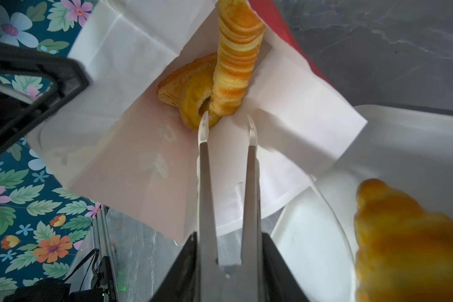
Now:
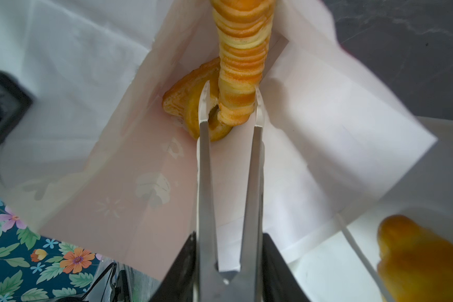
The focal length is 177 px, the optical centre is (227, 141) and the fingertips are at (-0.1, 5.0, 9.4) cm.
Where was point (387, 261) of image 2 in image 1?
[363, 210]
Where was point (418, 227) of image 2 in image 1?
[387, 186]
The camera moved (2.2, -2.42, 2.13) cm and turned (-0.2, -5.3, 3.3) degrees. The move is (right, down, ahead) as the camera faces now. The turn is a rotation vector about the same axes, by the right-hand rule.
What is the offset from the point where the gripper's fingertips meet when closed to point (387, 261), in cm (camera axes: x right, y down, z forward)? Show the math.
In image 1: (363, 210)
Lens distortion: small
With the camera's turn undone = (363, 210) rotated by (0.2, 5.3, -3.3) degrees = (395, 206)
Shift in y = 206 - 261 = -55 px
Pixels from centre = 206 - 141 = 65 px
Depth = (focal length · move down - pixels from centre · move ahead) / shift = (177 · (-2.42) - 65 · 2.13) / (-55) = (-428.34 - 138.45) / (-55) = -566.79 / (-55) = 10.3 cm
Right of the camera ≈ 9.3 cm
Down from the camera ≈ 6.6 cm
From the fingertips = (right, down, depth) - fingertips = (9.3, 6.6, 10.3) - (-0.1, 5.0, 9.4) = (9.4, 1.6, 0.9) cm
Between the fingers? no
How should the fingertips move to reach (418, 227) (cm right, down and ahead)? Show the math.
In image 1: (387, 186)
Lens distortion: small
With the camera's turn undone = (387, 186) rotated by (0.2, 5.3, -3.3) degrees = (422, 179)
Shift in y = 179 - 227 = -48 px
Pixels from centre = 179 - 141 = 38 px
Depth = (focal length · move down - pixels from centre · move ahead) / shift = (177 · (-2.42) - 38 · 2.13) / (-48) = (-428.34 - 80.94) / (-48) = -509.28 / (-48) = 10.6 cm
Right of the camera ≈ 11.5 cm
Down from the camera ≈ 4.9 cm
From the fingertips = (right, down, depth) - fingertips = (11.5, 4.9, 10.6) - (-0.1, 5.0, 9.4) = (11.6, -0.1, 1.2) cm
Between the fingers? no
